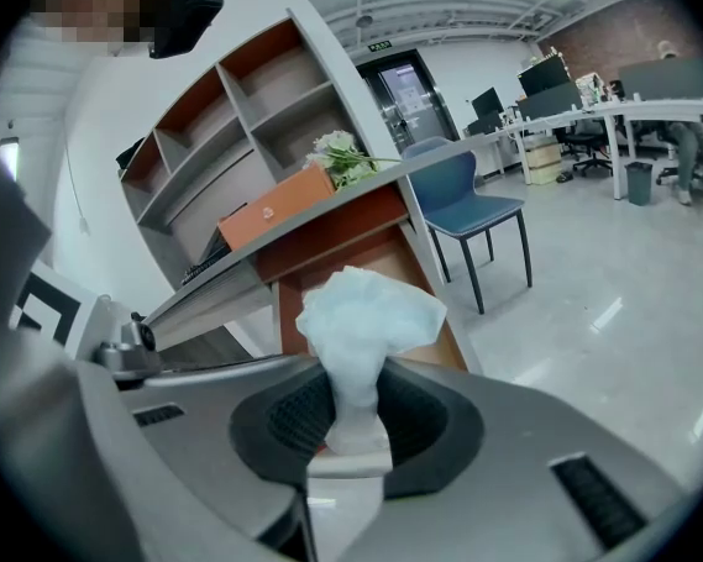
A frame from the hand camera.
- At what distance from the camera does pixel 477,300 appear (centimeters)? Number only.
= 72.8
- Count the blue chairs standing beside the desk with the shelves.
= There is one blue chair.
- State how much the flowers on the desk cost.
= Can't tell from the photo
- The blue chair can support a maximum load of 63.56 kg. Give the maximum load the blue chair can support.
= The blue chair can support a maximum load of 63.56 kg.
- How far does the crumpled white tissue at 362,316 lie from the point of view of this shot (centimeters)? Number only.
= 9.4
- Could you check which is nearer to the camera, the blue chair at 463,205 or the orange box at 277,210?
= orange box
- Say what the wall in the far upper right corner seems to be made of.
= Brick
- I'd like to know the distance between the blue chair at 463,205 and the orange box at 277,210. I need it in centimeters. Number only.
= 89.2
